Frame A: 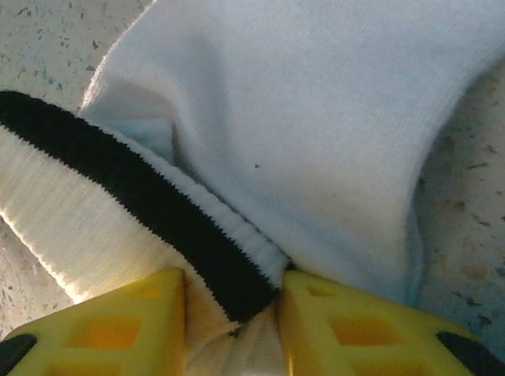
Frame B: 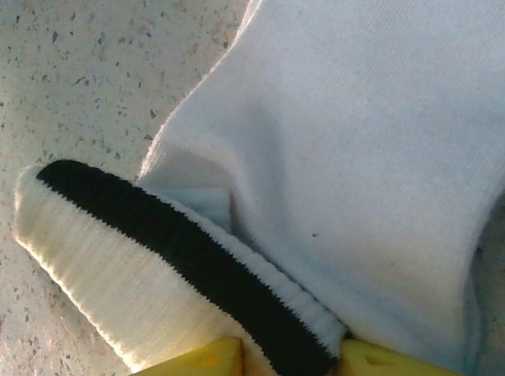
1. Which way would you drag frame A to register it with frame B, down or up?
Down
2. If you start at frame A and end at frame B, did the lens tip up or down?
Up
